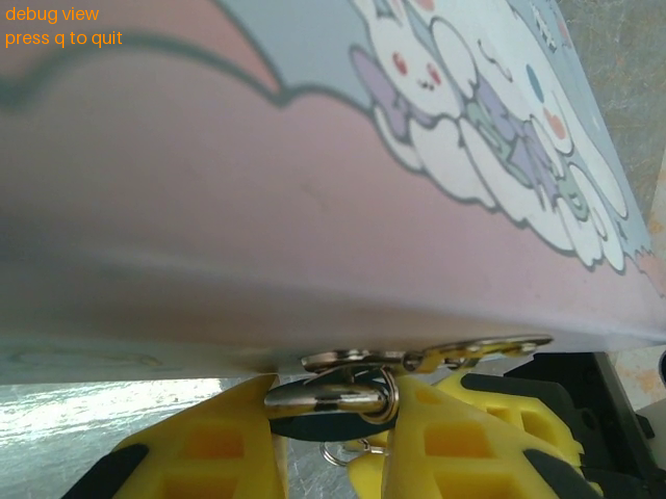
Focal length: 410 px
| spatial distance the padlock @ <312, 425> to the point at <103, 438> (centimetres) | 11 |
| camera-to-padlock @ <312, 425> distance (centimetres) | 7 |
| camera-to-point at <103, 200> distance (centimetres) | 3 |
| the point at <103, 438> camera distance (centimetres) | 14 |
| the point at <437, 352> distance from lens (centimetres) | 7 |
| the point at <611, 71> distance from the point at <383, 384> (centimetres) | 41 |
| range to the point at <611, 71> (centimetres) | 35 |
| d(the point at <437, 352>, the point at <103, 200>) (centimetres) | 6 |
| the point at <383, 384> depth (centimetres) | 7 |
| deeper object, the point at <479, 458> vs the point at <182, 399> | point at <182, 399> |
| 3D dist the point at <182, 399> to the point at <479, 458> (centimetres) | 13 |
